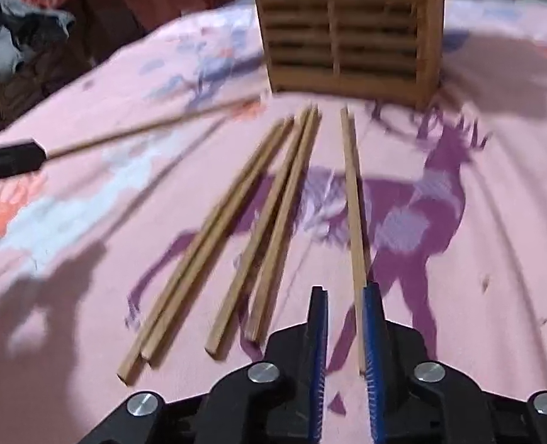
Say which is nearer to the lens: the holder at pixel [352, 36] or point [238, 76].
Going with the holder at pixel [352, 36].
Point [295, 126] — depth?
It's roughly 28.3 cm from the lens.
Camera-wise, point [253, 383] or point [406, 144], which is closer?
Point [253, 383] is closest.
